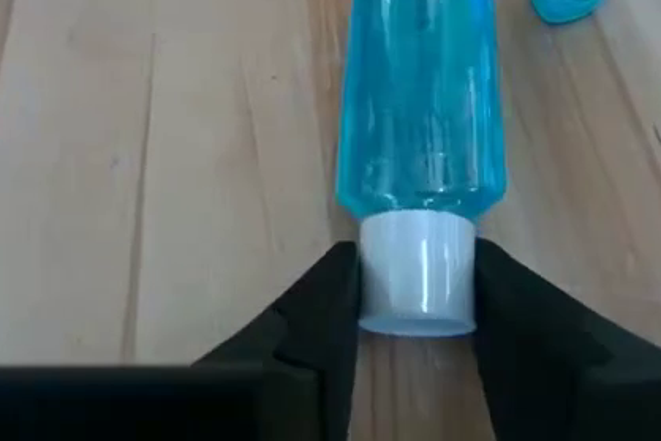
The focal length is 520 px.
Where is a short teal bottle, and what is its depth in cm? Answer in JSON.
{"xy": [421, 176], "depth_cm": 9.0}
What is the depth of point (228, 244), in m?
0.104
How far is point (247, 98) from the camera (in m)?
0.118
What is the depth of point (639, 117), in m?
0.110
